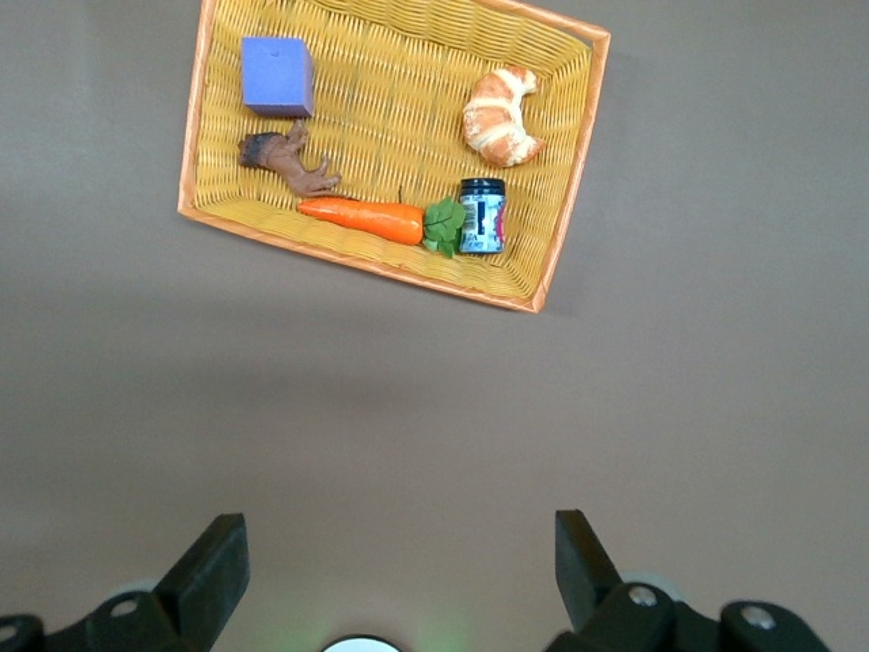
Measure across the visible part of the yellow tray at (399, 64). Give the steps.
Actual span ≈ 39.4 cm
Edge pixels: (194, 78), (582, 171)
Apparent span = √((582 - 194)² + (171 - 78)²) = 399 px
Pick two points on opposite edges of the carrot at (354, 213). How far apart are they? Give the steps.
Actual span ≈ 13.8 cm
Edge pixels: (301, 203), (422, 227)
Apparent span = √((422 - 301)² + (227 - 203)²) = 123 px
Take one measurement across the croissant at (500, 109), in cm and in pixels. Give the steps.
Actual span ≈ 9.6 cm
Edge pixels: (495, 71), (508, 166)
Apparent span = √((508 - 495)² + (166 - 71)²) = 96 px
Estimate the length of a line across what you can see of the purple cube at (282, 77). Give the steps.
Actual span ≈ 6.6 cm
Edge pixels: (242, 77), (311, 77)
Apparent span = 311 - 242 = 69 px
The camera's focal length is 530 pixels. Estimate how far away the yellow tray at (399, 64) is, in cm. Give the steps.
Depth = focal length × actual span / apparent span = 530 × 39.4 / 399 = 52.3 cm
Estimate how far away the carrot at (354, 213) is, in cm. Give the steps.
Depth = focal length × actual span / apparent span = 530 × 13.8 / 123 = 59.5 cm
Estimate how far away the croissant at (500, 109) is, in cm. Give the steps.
Depth = focal length × actual span / apparent span = 530 × 9.6 / 96 = 53.0 cm
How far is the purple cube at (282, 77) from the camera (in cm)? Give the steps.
Depth = focal length × actual span / apparent span = 530 × 6.6 / 69 = 50.7 cm
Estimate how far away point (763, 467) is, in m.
0.65
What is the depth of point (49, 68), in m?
0.57
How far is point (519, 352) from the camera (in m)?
0.62
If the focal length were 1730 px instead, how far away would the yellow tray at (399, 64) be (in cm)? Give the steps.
Depth = focal length × actual span / apparent span = 1730 × 39.4 / 399 = 170.8 cm
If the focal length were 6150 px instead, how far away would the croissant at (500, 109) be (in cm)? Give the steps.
Depth = focal length × actual span / apparent span = 6150 × 9.6 / 96 = 615.0 cm
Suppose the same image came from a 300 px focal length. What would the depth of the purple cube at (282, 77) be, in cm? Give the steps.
Depth = focal length × actual span / apparent span = 300 × 6.6 / 69 = 28.7 cm
